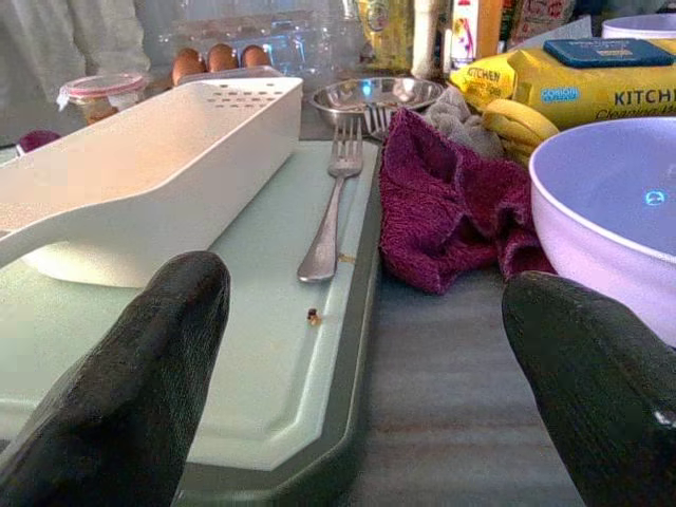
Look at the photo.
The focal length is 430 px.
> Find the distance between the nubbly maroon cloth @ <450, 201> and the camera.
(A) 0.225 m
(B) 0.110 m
(A) 0.225 m
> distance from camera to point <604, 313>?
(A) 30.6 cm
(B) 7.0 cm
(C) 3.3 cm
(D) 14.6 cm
(B) 7.0 cm
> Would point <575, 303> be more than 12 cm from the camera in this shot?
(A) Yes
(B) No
(B) No
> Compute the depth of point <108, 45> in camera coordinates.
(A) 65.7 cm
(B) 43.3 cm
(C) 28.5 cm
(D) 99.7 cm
(A) 65.7 cm
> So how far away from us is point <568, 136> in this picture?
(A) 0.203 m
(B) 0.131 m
(A) 0.203 m
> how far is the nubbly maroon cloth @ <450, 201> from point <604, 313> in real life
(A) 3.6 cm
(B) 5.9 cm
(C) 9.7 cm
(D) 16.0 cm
(D) 16.0 cm
